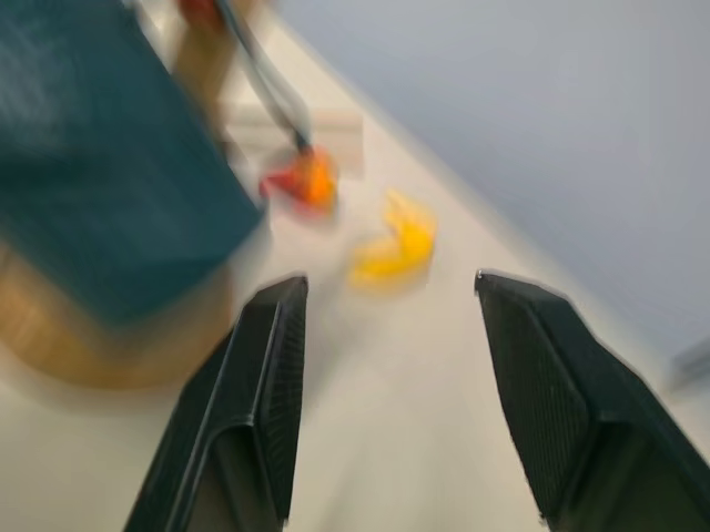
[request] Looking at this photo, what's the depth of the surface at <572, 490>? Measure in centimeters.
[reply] 6.4 cm, roughly.
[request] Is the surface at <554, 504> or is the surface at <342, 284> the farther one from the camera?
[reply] The surface at <342, 284> is more distant.
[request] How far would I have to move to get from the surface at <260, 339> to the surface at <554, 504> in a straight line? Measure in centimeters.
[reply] ~5.3 cm
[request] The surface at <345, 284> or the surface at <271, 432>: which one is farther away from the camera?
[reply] Probably the surface at <345, 284>.
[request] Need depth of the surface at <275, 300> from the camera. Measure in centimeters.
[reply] Somewhere near 8.0 cm.
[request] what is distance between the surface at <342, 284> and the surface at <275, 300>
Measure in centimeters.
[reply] 30.5 cm or so.
